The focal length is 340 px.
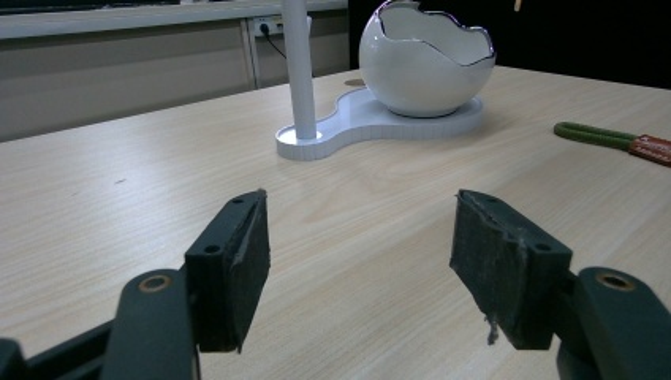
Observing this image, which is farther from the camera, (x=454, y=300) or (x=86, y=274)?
(x=86, y=274)

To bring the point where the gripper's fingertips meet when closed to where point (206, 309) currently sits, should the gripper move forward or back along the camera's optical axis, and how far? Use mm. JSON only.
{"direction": "back", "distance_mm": 43}

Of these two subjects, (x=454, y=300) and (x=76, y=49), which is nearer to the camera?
(x=454, y=300)

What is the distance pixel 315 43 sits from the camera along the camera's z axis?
1.648 meters

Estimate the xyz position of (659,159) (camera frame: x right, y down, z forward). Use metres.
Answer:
(0.259, -0.025, 0.273)

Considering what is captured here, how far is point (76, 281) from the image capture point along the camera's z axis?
0.609ft

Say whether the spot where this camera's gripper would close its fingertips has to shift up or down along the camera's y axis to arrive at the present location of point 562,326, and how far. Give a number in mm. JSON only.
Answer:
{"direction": "down", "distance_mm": 20}

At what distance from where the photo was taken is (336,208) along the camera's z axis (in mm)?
238

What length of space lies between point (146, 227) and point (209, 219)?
41 millimetres

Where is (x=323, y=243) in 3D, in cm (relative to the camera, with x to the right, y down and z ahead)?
(-0.7, 3.2, 20.7)

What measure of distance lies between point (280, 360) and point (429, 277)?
84mm

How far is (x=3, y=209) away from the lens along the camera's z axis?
254mm

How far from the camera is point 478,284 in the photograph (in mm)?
89

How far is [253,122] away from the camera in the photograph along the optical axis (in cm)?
39.9

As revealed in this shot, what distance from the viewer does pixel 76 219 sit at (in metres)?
0.239

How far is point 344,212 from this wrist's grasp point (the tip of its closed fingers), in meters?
0.121

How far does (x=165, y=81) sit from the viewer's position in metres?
1.365

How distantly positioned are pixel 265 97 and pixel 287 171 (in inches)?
9.46

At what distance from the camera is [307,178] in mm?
278

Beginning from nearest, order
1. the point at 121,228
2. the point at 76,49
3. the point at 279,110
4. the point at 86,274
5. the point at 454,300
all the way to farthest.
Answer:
the point at 454,300 → the point at 86,274 → the point at 121,228 → the point at 279,110 → the point at 76,49

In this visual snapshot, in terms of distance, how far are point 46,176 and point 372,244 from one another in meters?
0.296

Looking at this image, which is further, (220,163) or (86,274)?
(220,163)

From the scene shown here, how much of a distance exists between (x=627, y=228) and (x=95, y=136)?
48.6 centimetres

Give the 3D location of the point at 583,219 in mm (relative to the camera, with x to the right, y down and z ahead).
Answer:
(158, 19, 217)

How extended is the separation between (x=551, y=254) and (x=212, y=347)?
0.237 feet

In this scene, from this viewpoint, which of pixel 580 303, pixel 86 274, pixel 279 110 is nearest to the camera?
pixel 580 303

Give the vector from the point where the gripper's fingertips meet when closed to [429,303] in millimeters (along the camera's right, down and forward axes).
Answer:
(36, 47, 51)
